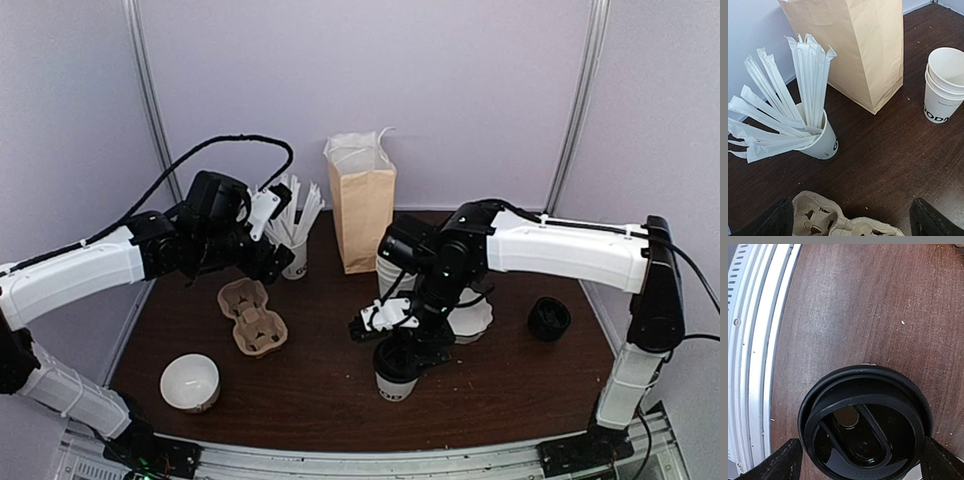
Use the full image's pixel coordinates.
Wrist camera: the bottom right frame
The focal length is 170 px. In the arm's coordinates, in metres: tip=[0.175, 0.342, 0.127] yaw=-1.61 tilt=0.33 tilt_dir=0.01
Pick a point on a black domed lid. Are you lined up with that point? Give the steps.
Black domed lid: at (862, 423)
Going straight down, the gripper lands at: (860, 447)
Offset right in the picture ≈ 0.001 m
Offset up in the picture ≈ 0.018 m
Picture right, in the arm's axes = (cos(yaw), sin(yaw)) = (cos(-1.61), sin(-1.61)) = (-0.039, -0.999)
Picture up, in the arm's axes = (-sin(yaw), cos(yaw)) = (0.999, -0.039)
Move = offset right · picture right + offset up · picture up = 0.001 · (-0.039, -0.999) + 0.018 · (0.999, -0.039) = (0.018, -0.002) m
Target = tip + move = (0.175, 0.342) + (0.018, -0.002) = (0.193, 0.340) m
Length of the move = √(0.018² + (-0.002)²) = 0.018 m
Lined up (within 0.02 m)? 0.018 < 0.02, so yes
